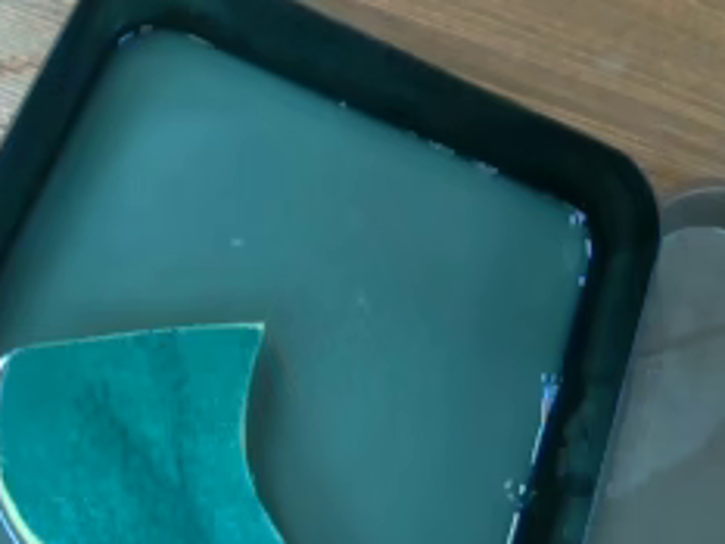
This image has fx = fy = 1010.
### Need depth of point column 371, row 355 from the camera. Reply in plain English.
From where the picture was taken, point column 371, row 355 is about 319 millimeters away.

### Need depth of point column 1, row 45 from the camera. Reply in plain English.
From where the picture was taken, point column 1, row 45 is about 319 millimeters away.

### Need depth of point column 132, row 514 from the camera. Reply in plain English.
From where the picture was taken, point column 132, row 514 is about 266 millimeters away.

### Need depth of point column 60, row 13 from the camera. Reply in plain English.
From where the picture was taken, point column 60, row 13 is about 326 millimeters away.

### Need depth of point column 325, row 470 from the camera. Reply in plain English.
From where the picture was taken, point column 325, row 470 is about 309 millimeters away.

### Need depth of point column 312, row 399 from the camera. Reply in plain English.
From where the picture was taken, point column 312, row 399 is about 312 millimeters away.

